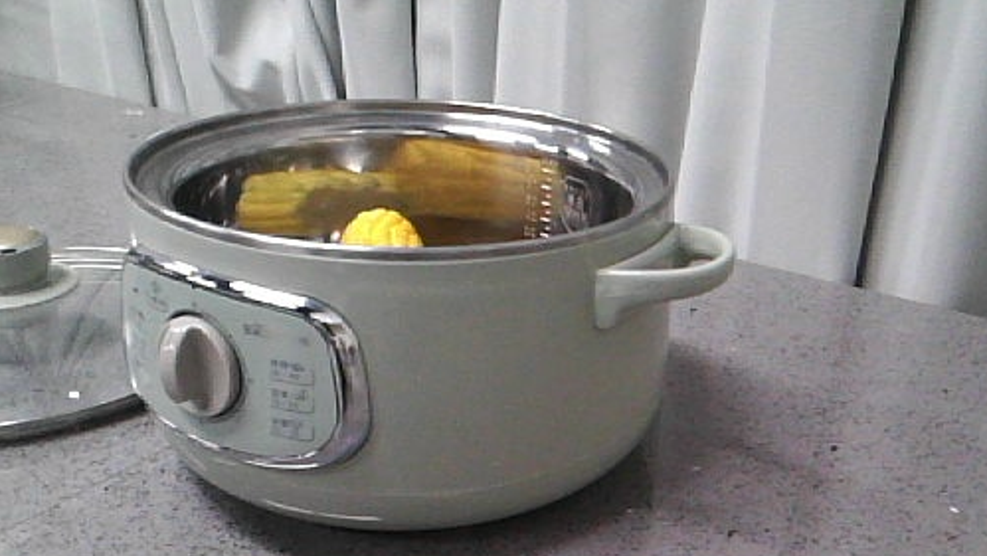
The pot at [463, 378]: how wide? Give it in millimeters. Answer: 218 millimeters.
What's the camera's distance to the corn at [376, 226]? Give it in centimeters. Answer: 47.9 centimeters.
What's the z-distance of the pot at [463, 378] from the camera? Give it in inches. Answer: 14.0 inches.
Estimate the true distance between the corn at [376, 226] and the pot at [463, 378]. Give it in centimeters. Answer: 15.7 centimeters.
